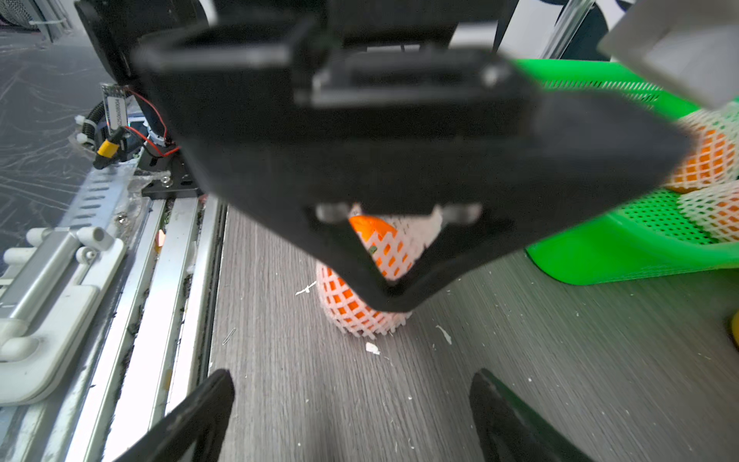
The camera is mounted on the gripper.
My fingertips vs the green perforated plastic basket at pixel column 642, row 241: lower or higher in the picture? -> Lower.
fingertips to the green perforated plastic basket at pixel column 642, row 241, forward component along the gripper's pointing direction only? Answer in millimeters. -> 75mm.
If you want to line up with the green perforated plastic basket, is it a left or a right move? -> Right.
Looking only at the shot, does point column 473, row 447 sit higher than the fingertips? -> No.
